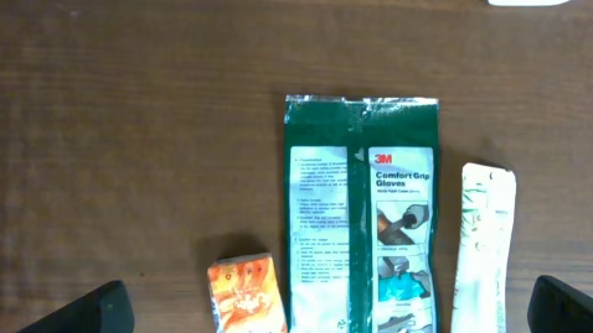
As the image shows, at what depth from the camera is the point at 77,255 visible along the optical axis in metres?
0.362

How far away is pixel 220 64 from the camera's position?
0.370m

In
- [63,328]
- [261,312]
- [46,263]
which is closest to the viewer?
[63,328]

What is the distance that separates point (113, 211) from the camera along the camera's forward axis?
364 mm

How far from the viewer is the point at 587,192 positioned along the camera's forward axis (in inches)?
14.55

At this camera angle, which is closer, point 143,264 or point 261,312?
point 261,312

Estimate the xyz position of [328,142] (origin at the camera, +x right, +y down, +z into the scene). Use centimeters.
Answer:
(2.9, -2.1, 36.2)

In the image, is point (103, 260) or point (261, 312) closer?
point (261, 312)

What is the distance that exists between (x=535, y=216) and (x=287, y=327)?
0.836 ft

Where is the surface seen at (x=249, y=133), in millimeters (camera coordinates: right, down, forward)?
(-41, -30, 368)

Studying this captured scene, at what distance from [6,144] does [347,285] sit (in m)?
0.316

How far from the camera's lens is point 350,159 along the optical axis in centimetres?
35.8

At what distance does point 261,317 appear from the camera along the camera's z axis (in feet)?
1.095

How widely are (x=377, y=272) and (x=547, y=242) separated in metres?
0.175

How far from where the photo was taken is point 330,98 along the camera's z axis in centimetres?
36.9

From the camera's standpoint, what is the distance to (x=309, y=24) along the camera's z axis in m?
0.373

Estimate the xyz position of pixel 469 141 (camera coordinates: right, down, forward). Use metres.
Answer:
(0.165, -0.024, 0.371)

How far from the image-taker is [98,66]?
36.9cm

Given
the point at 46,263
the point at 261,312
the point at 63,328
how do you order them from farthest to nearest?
the point at 46,263, the point at 261,312, the point at 63,328

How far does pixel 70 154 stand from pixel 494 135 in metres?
0.386

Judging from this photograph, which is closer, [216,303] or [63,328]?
[63,328]

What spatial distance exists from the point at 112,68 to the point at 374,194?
257 millimetres

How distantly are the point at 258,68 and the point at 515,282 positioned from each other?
0.314 metres
